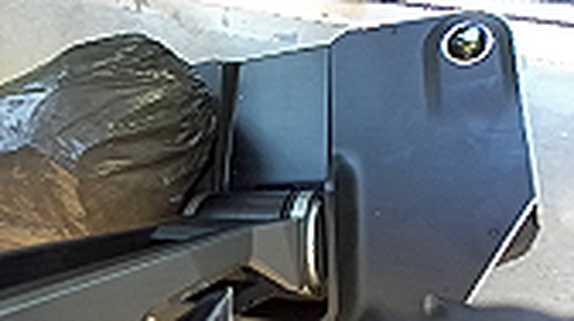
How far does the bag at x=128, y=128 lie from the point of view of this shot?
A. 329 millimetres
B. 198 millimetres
A
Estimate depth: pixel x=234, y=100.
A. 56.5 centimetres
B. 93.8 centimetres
A
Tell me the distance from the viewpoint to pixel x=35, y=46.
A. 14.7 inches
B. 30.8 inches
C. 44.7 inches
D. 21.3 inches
C
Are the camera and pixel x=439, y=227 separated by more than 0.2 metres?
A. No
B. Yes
B
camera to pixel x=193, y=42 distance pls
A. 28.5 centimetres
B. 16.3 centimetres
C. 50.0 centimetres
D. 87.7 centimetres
D
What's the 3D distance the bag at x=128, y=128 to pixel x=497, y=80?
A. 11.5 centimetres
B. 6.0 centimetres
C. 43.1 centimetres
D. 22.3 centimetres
C
